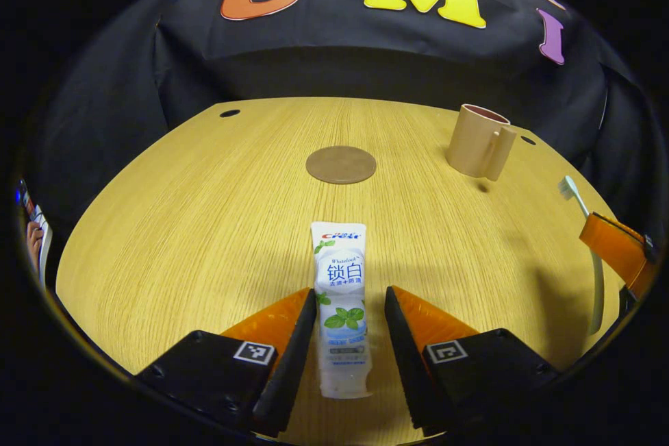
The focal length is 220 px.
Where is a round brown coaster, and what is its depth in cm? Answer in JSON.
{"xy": [338, 164], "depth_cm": 27.7}
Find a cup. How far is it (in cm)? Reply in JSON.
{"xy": [481, 142], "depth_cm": 23.5}
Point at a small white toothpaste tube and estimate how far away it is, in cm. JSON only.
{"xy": [338, 238], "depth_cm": 17.8}
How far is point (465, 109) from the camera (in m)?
0.225
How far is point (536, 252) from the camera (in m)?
0.185
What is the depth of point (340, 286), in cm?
14.0
